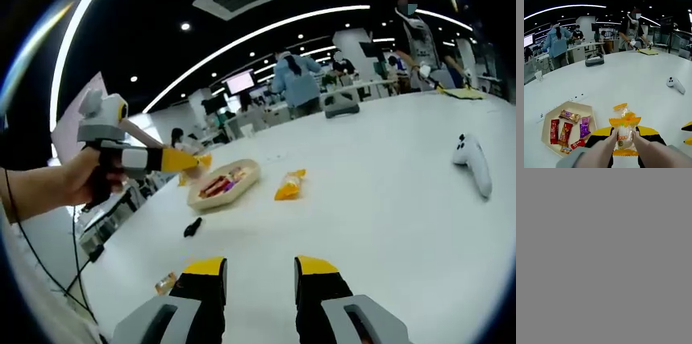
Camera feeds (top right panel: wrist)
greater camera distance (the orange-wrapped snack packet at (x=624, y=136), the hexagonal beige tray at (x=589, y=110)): the hexagonal beige tray
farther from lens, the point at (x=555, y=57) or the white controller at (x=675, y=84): the point at (x=555, y=57)
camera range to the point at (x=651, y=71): 0.567m
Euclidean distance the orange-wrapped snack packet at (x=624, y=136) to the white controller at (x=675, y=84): 0.425m
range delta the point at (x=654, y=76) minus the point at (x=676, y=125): 0.303m
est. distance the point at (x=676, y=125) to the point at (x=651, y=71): 0.446m
